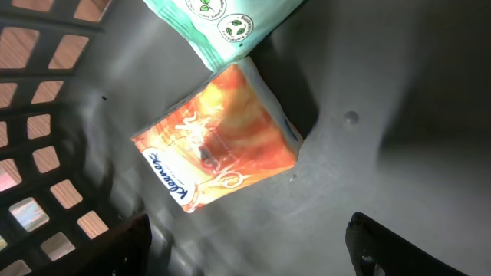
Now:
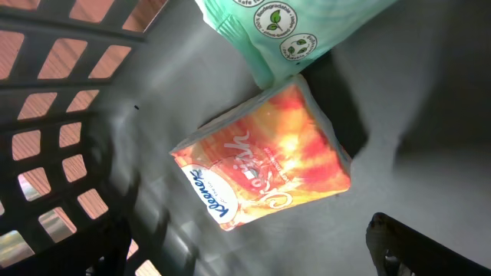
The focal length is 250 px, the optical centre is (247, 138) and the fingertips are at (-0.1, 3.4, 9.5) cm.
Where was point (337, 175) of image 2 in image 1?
[281, 151]
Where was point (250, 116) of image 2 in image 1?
[197, 97]
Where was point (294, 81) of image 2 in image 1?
[237, 62]
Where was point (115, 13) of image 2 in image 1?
[63, 2]
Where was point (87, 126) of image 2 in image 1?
[56, 119]
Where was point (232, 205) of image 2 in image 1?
[189, 186]
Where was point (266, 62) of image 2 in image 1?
[211, 45]
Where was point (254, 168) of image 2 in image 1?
[204, 148]
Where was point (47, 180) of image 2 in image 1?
[18, 171]
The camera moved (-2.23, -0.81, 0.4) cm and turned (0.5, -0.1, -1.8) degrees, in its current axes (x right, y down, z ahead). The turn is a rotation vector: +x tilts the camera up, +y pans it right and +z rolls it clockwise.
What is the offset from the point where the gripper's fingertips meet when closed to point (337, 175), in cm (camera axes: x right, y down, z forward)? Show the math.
Match in image 1: (281, 151)
Lens distortion: small
Without the rotation = (281, 151) rotated by (-0.5, 0.1, 1.8) degrees = (281, 154)
Disparity in x = 281 - 337 = -56 px
Pixels from centre = 281 - 247 = 34 px
Depth = (focal length * move right - pixels from centre * move ahead) / disparity = (250 * (-2.23) - 34 * 0.4) / (-56) = (-557.5 - 13.6) / (-56) = -571.1 / (-56) = 10.2 cm
Right of the camera = (x - centre x) * depth / focal length = (337 - 247) * 10.2 / 250 = 3.7 cm
Down from the camera = (y - centre y) * depth / focal length = (175 - 138) * 10.2 / 250 = 1.5 cm
From the fingertips = (right, down, depth) - fingertips = (3.7, 1.5, 10.2) - (-0.1, 3.4, 9.5) = (3.8, -1.9, 0.7) cm
Would the fingertips close on that exact spot? maybe
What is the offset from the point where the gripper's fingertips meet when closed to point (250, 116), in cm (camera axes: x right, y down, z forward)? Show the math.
Match in image 1: (197, 97)
Lens distortion: small
Without the rotation = (197, 97) rotated by (-0.5, 0.1, 1.8) degrees = (199, 98)
Disparity in x = 199 - 250 = -51 px
Pixels from centre = 199 - 247 = -48 px
Depth = (focal length * move right - pixels from centre * move ahead) / disparity = (250 * (-2.23) - (-48) * 0.4) / (-51) = (-557.5 - (-19.2)) / (-51) = -538.3 / (-51) = 10.6 cm
Right of the camera = (x - centre x) * depth / focal length = (250 - 247) * 10.6 / 250 = 0.1 cm
Down from the camera = (y - centre y) * depth / focal length = (116 - 138) * 10.6 / 250 = -0.9 cm
From the fingertips = (right, down, depth) - fingertips = (0.1, -0.9, 10.6) - (-0.1, 3.4, 9.5) = (0.2, -4.3, 1.1) cm
Would the fingertips close on that exact spot? no
